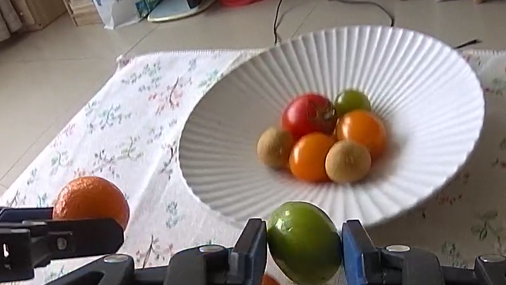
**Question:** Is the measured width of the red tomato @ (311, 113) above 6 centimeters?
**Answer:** Nope.

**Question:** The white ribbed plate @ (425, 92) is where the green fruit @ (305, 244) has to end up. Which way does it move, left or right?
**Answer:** Right.

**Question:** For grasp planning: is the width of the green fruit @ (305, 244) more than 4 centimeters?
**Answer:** Nope.

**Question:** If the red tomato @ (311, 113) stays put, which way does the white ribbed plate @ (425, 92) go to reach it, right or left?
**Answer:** Left.

